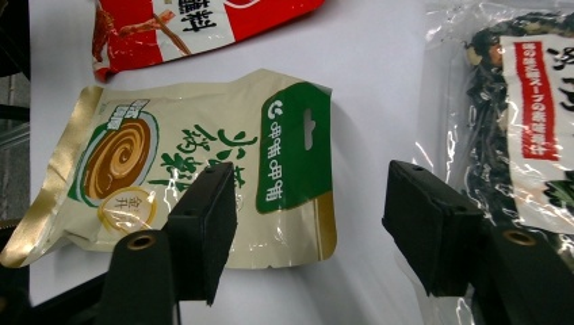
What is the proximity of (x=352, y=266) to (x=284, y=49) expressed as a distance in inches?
6.25

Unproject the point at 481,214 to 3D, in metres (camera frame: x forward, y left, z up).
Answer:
(0.066, -0.044, -0.012)

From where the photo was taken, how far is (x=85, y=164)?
0.172m

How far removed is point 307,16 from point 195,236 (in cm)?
22.0

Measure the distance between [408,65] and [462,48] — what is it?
3.2 centimetres

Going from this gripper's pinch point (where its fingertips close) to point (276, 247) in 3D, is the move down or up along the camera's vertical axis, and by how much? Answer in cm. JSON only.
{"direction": "down", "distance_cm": 3.2}

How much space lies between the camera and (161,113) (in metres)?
0.193

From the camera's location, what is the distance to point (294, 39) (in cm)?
22.4

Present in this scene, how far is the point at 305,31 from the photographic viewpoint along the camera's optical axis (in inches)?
8.91

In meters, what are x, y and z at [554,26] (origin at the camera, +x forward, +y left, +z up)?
(0.171, -0.156, 0.079)

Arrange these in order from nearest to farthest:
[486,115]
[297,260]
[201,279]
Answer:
[201,279] < [297,260] < [486,115]

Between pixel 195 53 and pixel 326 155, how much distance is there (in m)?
0.150

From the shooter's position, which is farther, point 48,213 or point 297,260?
point 48,213

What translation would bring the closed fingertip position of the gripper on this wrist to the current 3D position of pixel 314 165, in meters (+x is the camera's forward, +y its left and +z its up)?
(0.022, -0.004, 0.005)

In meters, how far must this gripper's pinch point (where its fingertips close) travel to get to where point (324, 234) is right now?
0.024

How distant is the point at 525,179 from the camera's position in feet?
0.421

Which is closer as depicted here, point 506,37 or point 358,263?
point 358,263

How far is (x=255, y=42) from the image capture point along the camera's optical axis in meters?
0.228

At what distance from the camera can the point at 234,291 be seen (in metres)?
0.144

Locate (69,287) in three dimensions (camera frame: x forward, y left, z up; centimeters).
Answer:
(15.8, 11.7, -6.8)

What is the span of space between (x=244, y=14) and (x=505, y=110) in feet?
0.638

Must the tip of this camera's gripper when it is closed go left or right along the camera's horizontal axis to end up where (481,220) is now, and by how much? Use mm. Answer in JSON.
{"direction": "right", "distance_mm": 36}

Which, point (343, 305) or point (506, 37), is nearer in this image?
point (343, 305)

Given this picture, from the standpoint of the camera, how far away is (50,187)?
171 millimetres

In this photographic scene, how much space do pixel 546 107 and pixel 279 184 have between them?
0.136 metres

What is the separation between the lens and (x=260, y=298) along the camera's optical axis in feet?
0.464

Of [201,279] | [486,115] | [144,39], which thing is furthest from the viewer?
[144,39]
